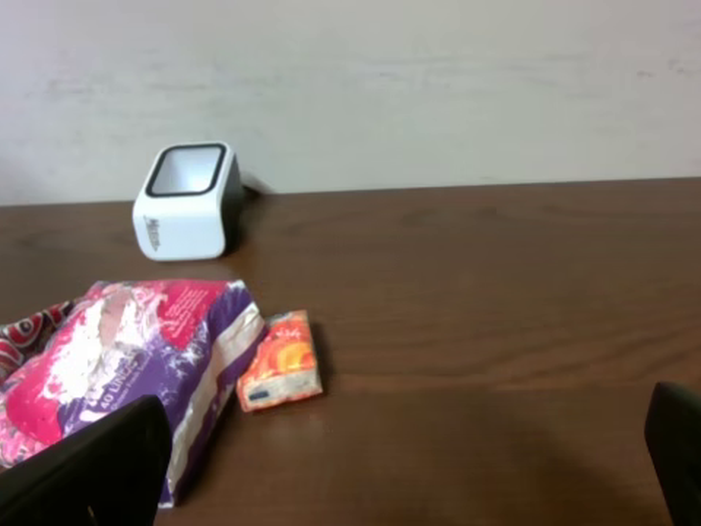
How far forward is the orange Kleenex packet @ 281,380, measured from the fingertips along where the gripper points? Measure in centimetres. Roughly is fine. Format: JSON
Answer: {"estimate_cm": 17}
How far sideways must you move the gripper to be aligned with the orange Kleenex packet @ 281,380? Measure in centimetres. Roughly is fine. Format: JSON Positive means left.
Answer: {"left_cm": 7}
